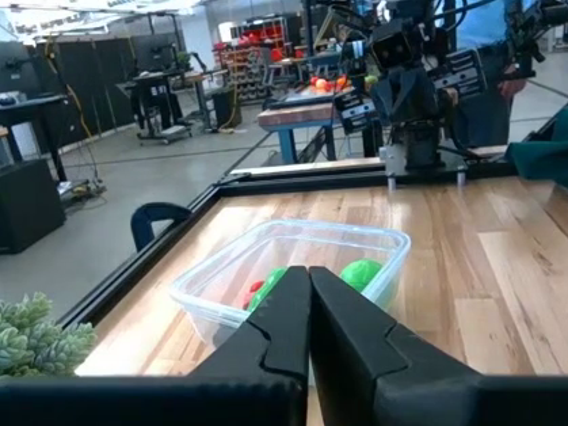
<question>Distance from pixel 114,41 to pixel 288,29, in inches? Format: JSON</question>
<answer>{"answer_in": 81.0}</answer>
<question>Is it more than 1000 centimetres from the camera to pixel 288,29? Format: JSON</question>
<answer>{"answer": false}</answer>
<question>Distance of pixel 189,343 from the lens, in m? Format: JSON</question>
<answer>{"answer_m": 0.410}</answer>
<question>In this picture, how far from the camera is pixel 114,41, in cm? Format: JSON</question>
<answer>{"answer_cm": 513.2}</answer>
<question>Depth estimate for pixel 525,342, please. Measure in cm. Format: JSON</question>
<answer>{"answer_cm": 34.7}</answer>
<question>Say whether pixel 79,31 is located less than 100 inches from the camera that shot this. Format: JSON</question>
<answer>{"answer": false}</answer>
